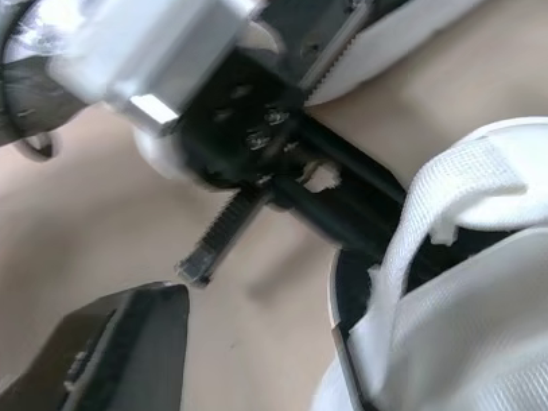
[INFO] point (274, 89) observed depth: 6.8 inches
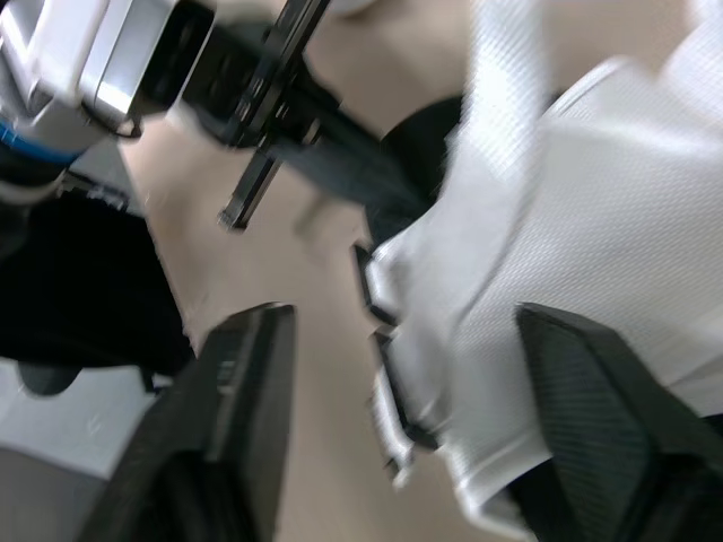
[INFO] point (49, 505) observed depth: 9.1 inches
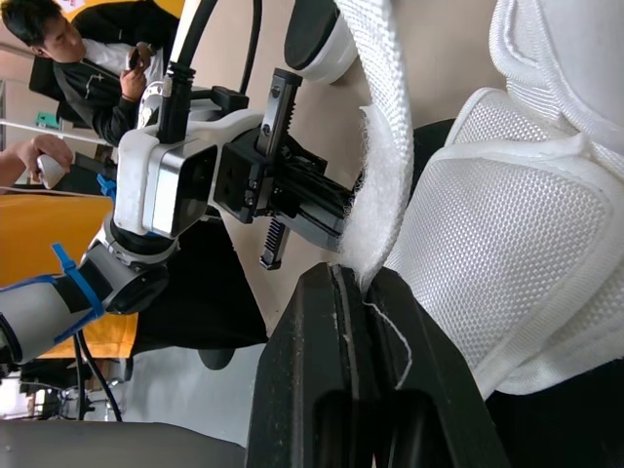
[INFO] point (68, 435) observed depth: 10.7 inches
